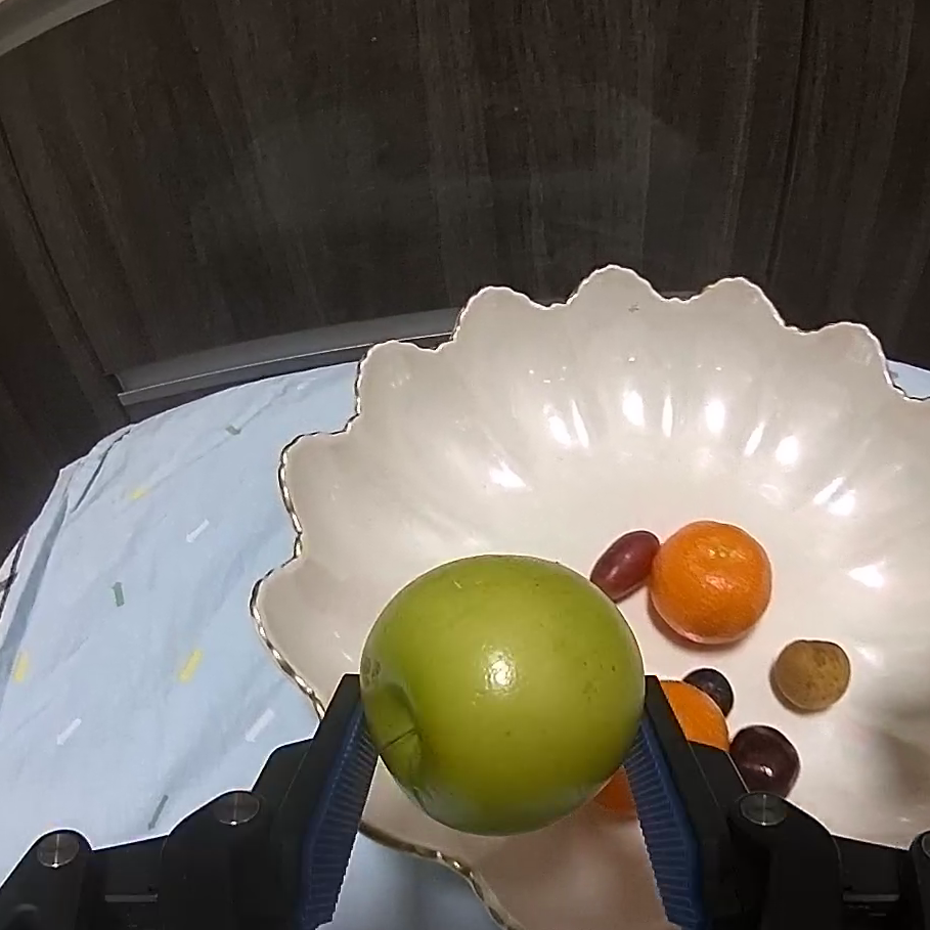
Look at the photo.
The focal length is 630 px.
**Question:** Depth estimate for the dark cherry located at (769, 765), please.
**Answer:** 6.9in

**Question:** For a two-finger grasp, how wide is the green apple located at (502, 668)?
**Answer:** 1.7in

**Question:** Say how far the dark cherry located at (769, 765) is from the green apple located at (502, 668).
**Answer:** 5.3in

